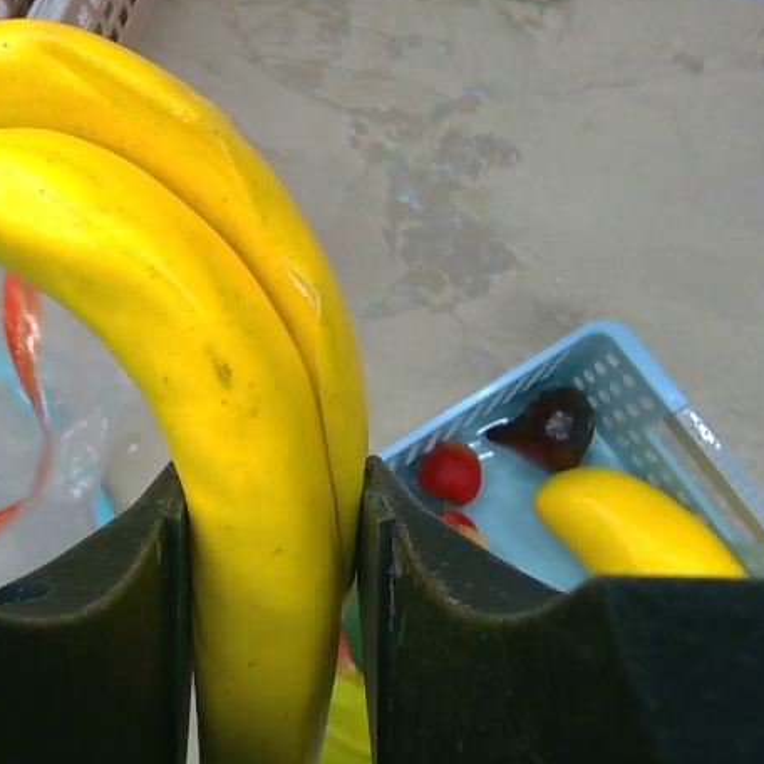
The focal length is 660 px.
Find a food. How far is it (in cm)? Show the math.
Position in the image: (451, 473)
Edge pixels: (422, 460), (482, 482)
Apparent size = √((482 − 422)² + (482 − 460)²) = 64 px
Actual size ≈ 3.8 cm
Depth = focal length × actual size ÷ apparent size = 660 × 3.8 ÷ 64 = 39.2 cm
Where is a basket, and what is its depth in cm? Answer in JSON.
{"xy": [652, 436], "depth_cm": 37.5}
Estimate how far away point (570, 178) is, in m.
0.47
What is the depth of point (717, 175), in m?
0.46
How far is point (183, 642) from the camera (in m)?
0.11
